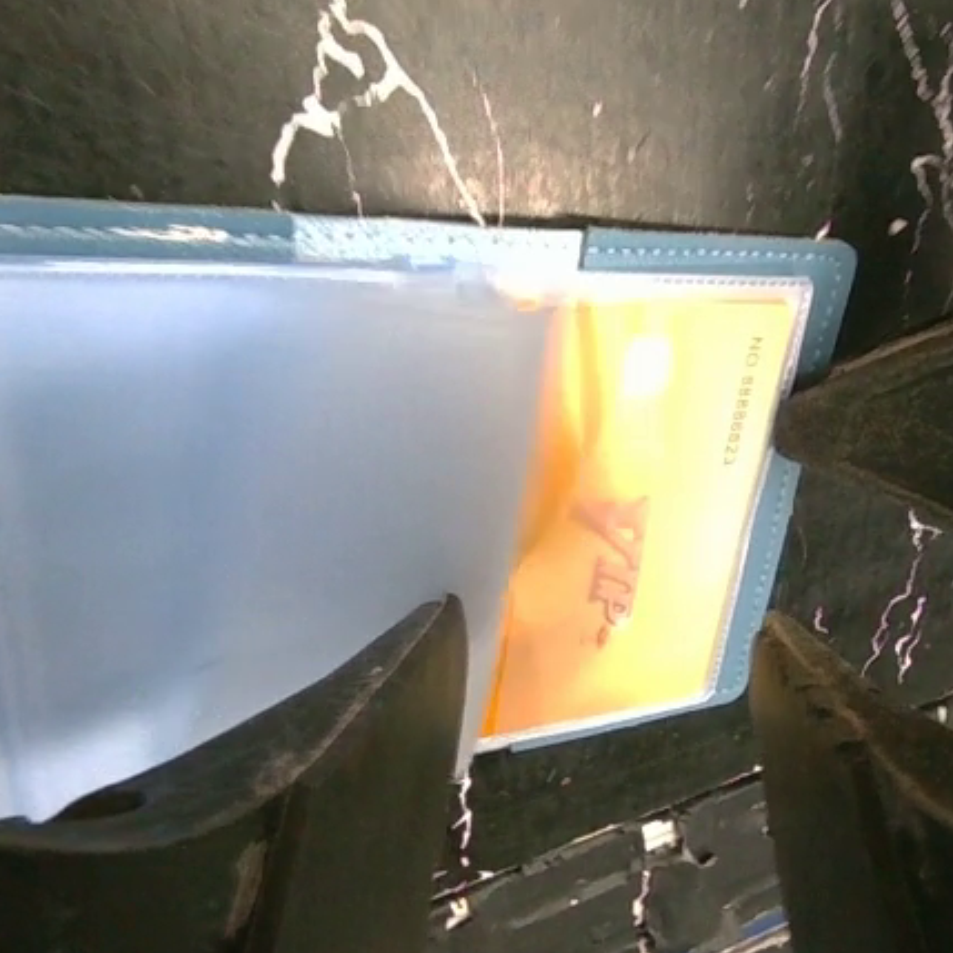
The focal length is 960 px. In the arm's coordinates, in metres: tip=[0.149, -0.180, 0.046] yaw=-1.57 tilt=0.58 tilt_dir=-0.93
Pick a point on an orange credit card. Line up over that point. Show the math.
Orange credit card: pixel (669, 347)
Spot straight below the gripper: (528, 529)
Offset right in the picture ≈ 0.026 m
Offset up in the picture ≈ 0.030 m
Picture right, in the arm's axes = (cos(yaw), sin(yaw)) = (cos(-1.57), sin(-1.57)) = (0.001, -1.000)
Picture up, in the arm's axes = (-sin(yaw), cos(yaw)) = (1.000, 0.001)
Move = offset right × picture right + offset up × picture up = 0.026 × (0.001, -1.000) + 0.030 × (1.000, 0.001) = (0.030, -0.026) m
Goal = tip + move = (0.149, -0.180) + (0.030, -0.026) = (0.179, -0.206) m
Length of the move = √(0.030² + (-0.026)²) = 0.040 m
Lined up to begin with (within 0.02 m)? 0.040 ≥ 0.02, so no
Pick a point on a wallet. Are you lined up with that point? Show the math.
Wallet: pixel (178, 432)
Spot straight below the gripper: (528, 529)
Offset right in the picture ≈ -0.052 m
Offset up in the picture ≈ 0.028 m
Picture right, in the arm's axes = (cos(yaw), sin(yaw)) = (cos(-1.57), sin(-1.57)) = (0.001, -1.000)
Picture up, in the arm's axes = (-sin(yaw), cos(yaw)) = (1.000, 0.001)
Move = offset right × picture right + offset up × picture up = -0.052 × (0.001, -1.000) + 0.028 × (1.000, 0.001) = (0.028, 0.052) m
Goal = tip + move = (0.149, -0.180) + (0.028, 0.052) = (0.177, -0.128) m
Length of the move = √(0.028² + 0.052²) = 0.059 m
Lined up (within 0.02 m)? 0.059 ≥ 0.02, so no
